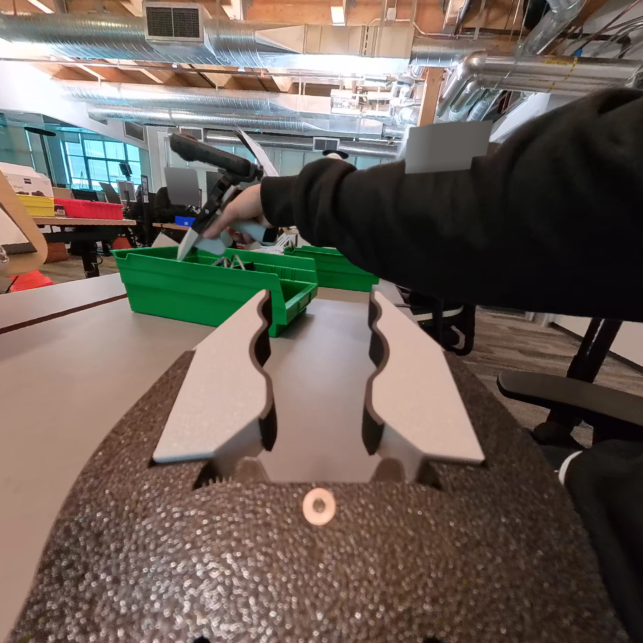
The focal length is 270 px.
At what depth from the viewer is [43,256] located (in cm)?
35.7

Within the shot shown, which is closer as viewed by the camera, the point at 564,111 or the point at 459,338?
the point at 564,111

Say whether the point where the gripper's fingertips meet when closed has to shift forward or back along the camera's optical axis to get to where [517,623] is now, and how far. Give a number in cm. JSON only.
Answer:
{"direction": "back", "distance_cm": 11.5}

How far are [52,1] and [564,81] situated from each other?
6.15 m

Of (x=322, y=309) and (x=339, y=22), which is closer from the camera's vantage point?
(x=322, y=309)

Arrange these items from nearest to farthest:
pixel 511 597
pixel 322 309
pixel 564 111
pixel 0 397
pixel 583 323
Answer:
1. pixel 511 597
2. pixel 564 111
3. pixel 0 397
4. pixel 322 309
5. pixel 583 323

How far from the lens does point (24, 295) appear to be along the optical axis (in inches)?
19.15

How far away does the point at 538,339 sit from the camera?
2.82 metres

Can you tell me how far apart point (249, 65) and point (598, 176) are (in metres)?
4.37

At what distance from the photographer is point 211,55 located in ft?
10.27

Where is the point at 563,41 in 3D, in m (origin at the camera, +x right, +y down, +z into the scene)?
(2.442, -2.831, 2.723)

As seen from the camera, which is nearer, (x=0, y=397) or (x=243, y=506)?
(x=243, y=506)

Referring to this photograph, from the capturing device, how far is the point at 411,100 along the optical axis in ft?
13.17

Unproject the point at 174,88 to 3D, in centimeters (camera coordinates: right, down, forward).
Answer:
(-271.1, -430.3, 499.1)

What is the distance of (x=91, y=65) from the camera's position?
4347mm

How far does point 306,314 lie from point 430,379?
0.47 meters

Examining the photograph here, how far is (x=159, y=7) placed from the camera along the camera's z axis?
2.84 metres

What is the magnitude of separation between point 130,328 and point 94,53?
16.814 ft

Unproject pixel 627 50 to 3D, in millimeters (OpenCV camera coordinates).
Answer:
(3050, -2703, 2693)

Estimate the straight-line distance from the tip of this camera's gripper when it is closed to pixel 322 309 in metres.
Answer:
0.43

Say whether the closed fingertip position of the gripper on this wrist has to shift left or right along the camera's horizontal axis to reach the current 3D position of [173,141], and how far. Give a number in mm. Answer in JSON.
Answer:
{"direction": "left", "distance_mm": 209}

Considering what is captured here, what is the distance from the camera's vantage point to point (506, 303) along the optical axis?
28.9cm

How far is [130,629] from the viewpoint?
3.7cm

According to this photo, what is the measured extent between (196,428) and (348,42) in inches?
162.85

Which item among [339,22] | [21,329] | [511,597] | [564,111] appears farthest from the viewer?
[339,22]

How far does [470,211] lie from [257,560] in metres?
0.29

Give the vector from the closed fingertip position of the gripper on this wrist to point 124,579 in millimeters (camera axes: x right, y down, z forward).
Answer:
(-30, 54, -111)
